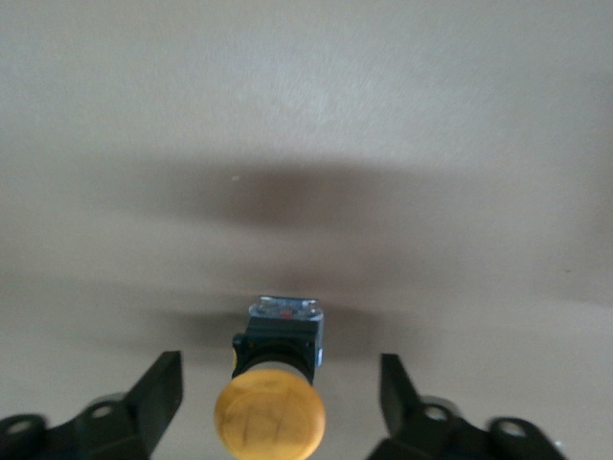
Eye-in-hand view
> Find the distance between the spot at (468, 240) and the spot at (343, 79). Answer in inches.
4.0 inches
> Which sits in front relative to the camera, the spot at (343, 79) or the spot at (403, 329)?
The spot at (343, 79)
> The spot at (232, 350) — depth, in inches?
8.0 inches
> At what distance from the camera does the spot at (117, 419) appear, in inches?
4.1 inches
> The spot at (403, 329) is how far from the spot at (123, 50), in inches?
7.7 inches
